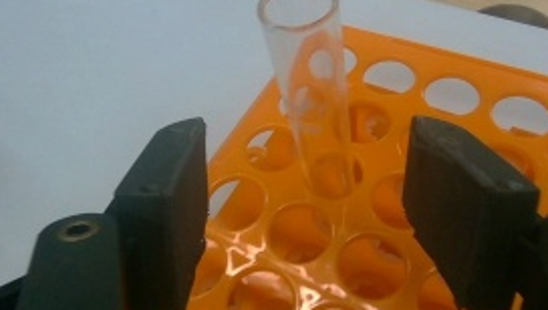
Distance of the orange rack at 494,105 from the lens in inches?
about 5.7 inches
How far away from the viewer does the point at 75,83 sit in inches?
about 10.0 inches
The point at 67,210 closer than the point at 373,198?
no
